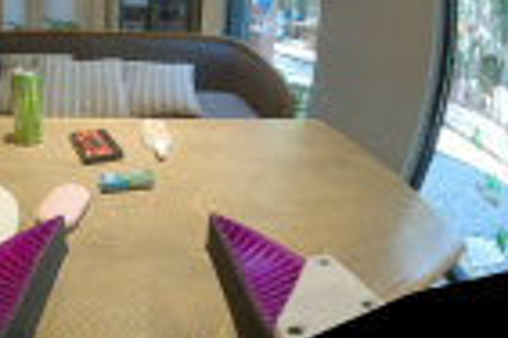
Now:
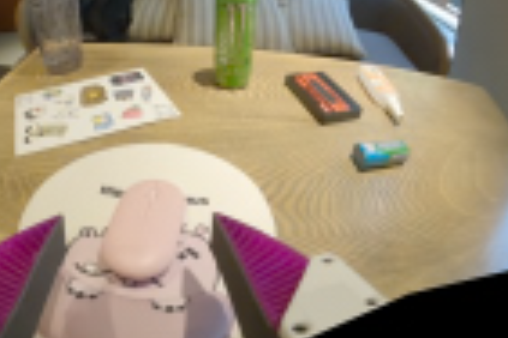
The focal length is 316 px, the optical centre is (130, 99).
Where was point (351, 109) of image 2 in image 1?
[113, 153]
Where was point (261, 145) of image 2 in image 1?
[30, 178]
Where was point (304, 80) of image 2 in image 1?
[82, 136]
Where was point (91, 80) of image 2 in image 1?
out of view
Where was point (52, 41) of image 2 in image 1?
out of view
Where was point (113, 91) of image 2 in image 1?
out of view
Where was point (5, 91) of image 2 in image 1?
out of view
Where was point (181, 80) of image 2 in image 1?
out of view
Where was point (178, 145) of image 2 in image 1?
out of view
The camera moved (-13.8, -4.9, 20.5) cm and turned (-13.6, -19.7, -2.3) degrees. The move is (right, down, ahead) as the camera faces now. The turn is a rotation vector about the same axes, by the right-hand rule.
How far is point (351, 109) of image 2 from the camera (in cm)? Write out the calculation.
Same point in image 1: (113, 153)
Lens distortion: too large to triangulate
Depth ≈ 35.5 cm
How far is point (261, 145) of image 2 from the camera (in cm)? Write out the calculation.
Same point in image 1: (30, 178)
Lens distortion: too large to triangulate
Depth ≈ 33.9 cm
